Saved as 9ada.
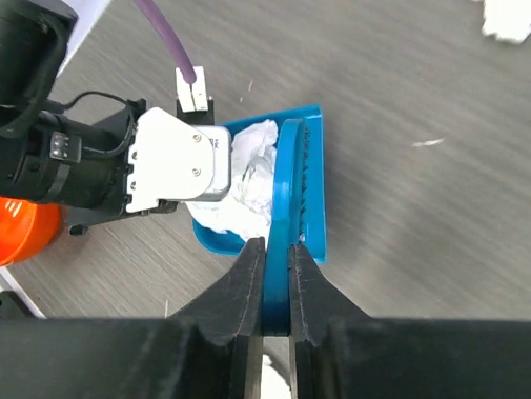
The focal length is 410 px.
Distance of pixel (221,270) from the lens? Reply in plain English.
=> It's 39.6 cm away.
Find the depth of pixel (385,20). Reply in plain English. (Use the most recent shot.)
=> It's roughly 38.6 cm from the lens.
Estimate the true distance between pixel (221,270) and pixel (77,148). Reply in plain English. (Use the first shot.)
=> Around 18.8 cm.
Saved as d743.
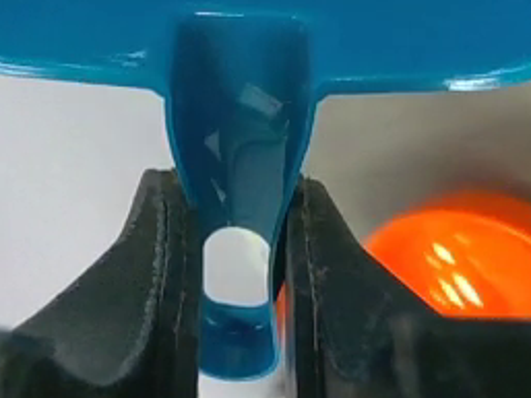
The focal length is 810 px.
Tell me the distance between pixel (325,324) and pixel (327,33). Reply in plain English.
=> It comes to 4.5 cm.
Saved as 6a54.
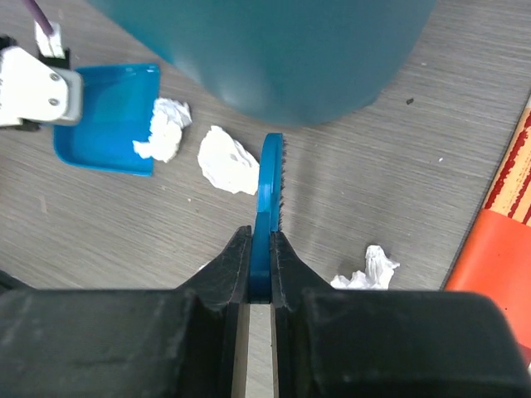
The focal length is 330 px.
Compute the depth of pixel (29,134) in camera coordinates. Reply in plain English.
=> Pixel (29,134) sits about 41.2 cm away.
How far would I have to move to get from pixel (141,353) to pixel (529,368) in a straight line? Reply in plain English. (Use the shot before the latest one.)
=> About 4.1 cm apart.
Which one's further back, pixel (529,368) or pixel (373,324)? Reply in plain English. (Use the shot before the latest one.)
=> I'd go with pixel (373,324).
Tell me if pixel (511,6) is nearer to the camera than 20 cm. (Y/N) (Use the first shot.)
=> N
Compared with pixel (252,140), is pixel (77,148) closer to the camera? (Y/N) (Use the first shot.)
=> Y
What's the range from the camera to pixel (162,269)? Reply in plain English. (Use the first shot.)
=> I'd say 41.9 cm.
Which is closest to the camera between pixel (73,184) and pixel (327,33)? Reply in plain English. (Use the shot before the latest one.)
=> Pixel (327,33) is nearer.
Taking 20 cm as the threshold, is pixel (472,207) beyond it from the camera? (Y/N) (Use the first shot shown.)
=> Y
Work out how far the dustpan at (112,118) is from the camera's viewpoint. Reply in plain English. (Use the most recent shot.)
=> That's 37.8 cm.
